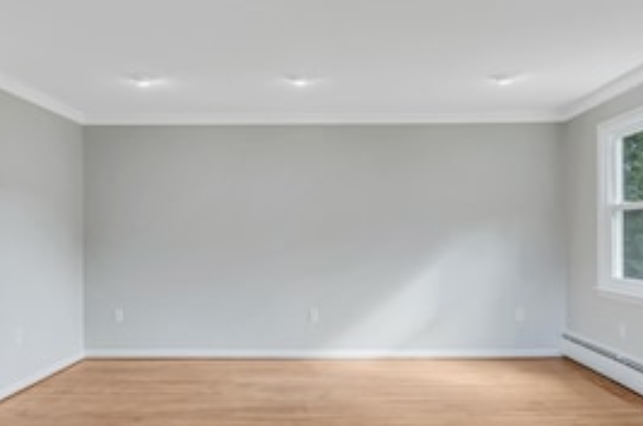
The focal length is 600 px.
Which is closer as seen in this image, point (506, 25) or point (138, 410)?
point (506, 25)

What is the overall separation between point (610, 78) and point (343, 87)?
81.2 inches

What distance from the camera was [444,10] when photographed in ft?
10.5

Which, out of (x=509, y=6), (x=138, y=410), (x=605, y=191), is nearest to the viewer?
(x=509, y=6)

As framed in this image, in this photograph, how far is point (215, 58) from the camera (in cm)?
410

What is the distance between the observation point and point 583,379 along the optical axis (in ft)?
16.3

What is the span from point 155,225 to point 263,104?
1.63 m

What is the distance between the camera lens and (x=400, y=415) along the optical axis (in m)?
4.08

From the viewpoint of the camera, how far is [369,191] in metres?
5.94

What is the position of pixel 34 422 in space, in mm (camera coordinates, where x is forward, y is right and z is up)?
(3901, -1880, -1383)

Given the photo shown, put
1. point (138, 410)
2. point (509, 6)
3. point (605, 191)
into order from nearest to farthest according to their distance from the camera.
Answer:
point (509, 6), point (138, 410), point (605, 191)

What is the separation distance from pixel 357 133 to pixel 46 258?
10.1 feet

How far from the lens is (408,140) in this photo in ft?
19.6

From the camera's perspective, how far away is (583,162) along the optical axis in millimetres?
5471

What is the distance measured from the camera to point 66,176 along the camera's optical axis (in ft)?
18.4

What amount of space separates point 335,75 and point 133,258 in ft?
9.33

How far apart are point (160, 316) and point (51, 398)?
5.09ft

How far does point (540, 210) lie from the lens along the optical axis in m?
5.91

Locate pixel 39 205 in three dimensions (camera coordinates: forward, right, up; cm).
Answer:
(507, -237, 5)

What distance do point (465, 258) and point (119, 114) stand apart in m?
3.67

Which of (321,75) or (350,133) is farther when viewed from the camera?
(350,133)

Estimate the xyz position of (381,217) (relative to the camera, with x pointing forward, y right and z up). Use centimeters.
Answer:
(593, 60, -6)
